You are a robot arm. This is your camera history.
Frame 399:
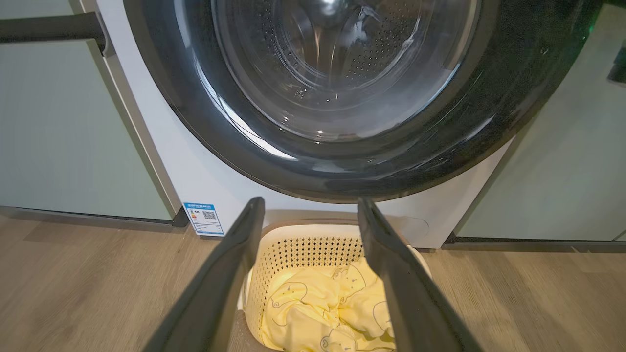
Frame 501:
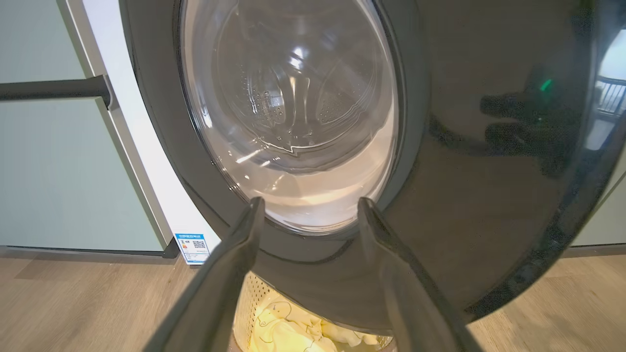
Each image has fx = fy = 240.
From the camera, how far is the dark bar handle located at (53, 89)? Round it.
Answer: 36 centimeters
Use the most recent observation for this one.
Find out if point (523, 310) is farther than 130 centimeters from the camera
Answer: Nope
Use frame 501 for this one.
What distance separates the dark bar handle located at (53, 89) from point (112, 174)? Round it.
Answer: 17 centimeters
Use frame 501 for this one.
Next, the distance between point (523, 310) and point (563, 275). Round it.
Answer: 22 centimeters
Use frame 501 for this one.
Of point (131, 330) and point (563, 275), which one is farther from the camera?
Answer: Point (563, 275)
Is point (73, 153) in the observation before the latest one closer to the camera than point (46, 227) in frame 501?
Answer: Yep
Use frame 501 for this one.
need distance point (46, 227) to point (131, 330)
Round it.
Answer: 32 centimeters
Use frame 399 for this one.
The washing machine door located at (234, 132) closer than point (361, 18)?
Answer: Nope
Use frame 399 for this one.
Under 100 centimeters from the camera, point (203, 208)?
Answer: Yep
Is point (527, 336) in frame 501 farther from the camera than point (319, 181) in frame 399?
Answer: Yep
